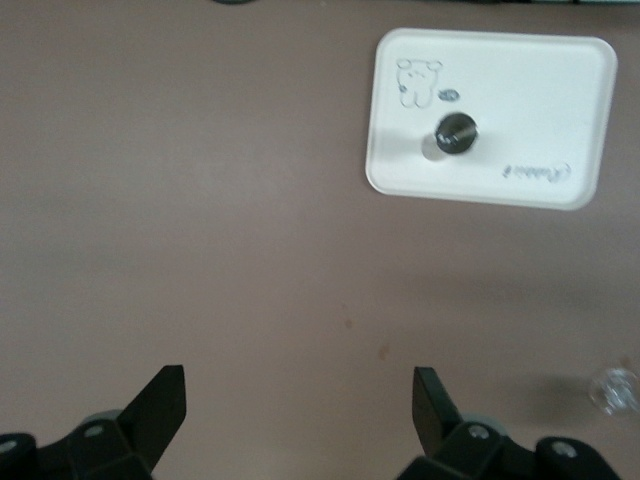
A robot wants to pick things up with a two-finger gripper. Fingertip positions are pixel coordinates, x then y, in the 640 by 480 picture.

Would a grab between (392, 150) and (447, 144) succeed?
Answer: No

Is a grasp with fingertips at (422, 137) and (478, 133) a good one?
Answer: Yes

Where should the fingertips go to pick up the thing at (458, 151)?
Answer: [[435, 113], [466, 161]]

